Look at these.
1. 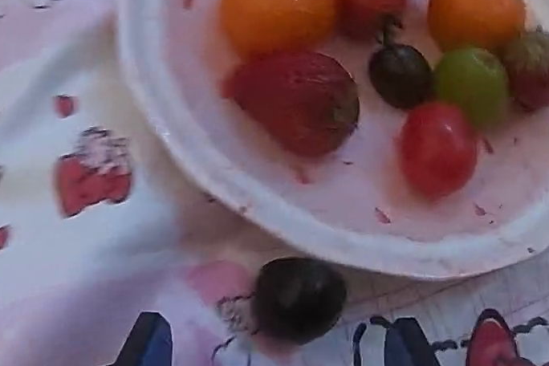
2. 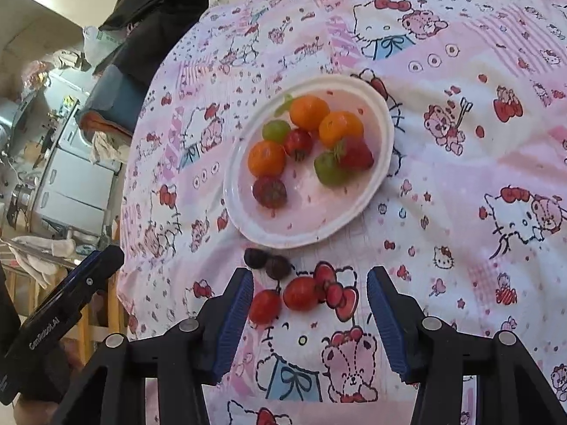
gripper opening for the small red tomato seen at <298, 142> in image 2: 1.1 in
